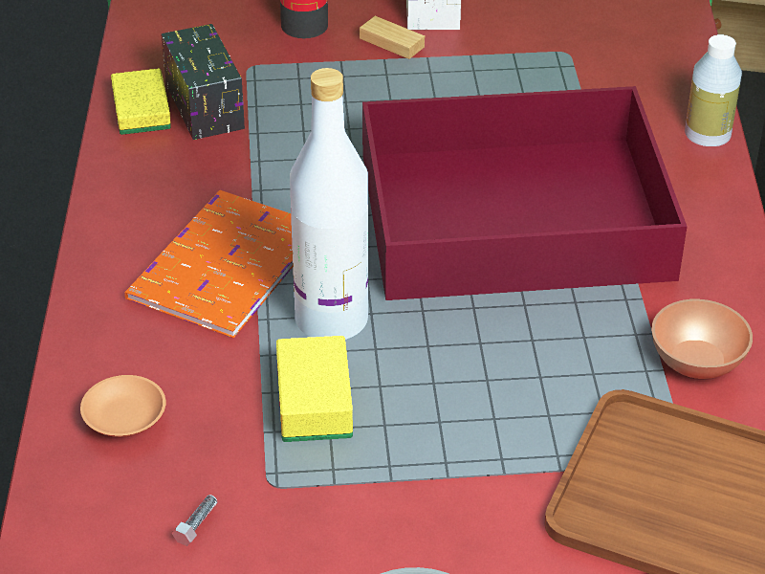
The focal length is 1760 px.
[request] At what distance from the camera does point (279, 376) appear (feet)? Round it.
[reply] 6 feet
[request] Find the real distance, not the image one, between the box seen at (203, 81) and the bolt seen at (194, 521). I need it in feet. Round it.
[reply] 2 feet
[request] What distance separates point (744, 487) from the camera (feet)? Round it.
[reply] 5 feet
